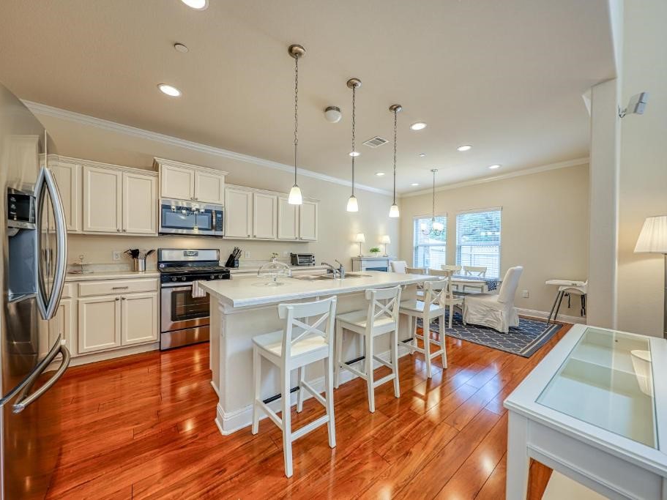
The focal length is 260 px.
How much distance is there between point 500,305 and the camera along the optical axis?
12.9 ft

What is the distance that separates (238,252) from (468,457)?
12.5ft

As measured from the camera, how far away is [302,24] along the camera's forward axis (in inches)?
69.4

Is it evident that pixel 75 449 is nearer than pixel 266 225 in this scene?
Yes

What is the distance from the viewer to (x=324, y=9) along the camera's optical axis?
1.64m

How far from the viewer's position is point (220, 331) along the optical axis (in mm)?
2022

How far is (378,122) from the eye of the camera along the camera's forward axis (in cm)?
312

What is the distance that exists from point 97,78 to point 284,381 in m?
3.07

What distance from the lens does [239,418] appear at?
1.87 metres

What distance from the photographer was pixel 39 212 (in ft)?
4.11

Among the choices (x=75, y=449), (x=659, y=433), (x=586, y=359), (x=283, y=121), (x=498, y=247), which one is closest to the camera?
(x=659, y=433)

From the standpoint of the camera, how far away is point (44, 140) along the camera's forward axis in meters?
1.39

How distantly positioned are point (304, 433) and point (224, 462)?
509mm

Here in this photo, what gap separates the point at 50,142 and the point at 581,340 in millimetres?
3387

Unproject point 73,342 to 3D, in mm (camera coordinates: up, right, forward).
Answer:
(-947, -2649, 2730)

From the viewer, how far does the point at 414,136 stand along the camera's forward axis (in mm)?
3482

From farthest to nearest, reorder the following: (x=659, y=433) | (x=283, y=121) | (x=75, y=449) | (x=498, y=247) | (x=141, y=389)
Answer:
(x=498, y=247) > (x=283, y=121) > (x=141, y=389) > (x=75, y=449) > (x=659, y=433)

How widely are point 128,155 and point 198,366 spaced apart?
9.22 ft

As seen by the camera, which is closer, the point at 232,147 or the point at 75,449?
the point at 75,449

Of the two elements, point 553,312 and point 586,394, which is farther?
point 553,312

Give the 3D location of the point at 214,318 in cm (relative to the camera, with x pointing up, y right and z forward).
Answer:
(-61, -107, 237)

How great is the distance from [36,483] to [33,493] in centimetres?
4

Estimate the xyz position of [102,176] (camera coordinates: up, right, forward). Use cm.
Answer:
(85, -264, 305)
